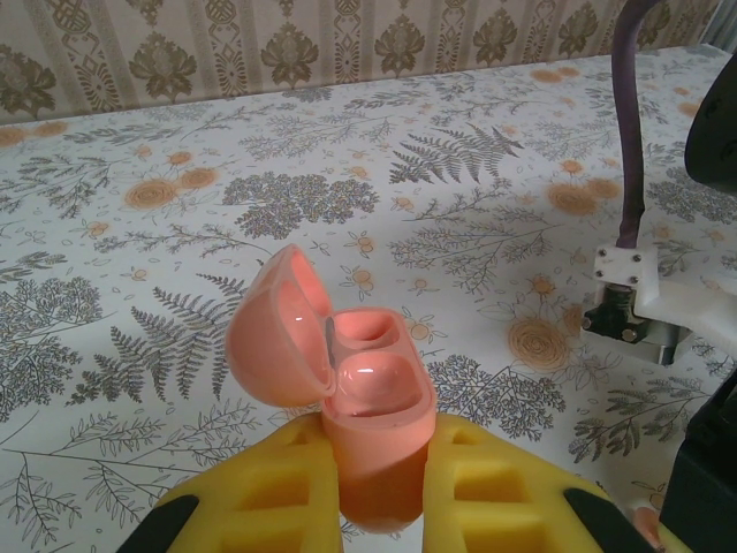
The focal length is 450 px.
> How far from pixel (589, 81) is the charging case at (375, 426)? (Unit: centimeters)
64.9cm
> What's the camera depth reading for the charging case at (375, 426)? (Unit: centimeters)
7.4cm
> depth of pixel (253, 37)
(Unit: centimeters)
50.4cm
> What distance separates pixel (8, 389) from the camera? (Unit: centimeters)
25.3cm
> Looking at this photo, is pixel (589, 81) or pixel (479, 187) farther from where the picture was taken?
Pixel (589, 81)
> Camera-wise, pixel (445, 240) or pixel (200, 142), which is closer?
Pixel (445, 240)
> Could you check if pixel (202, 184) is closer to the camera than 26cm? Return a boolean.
False
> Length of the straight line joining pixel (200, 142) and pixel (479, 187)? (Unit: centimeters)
27.1cm
